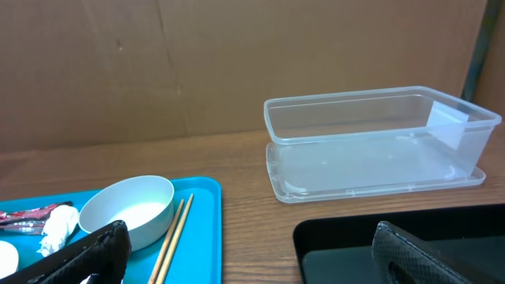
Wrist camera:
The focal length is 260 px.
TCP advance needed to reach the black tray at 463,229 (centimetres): 15.6
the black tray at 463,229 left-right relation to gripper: right
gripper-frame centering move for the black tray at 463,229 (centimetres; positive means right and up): (24.8, -14.6)
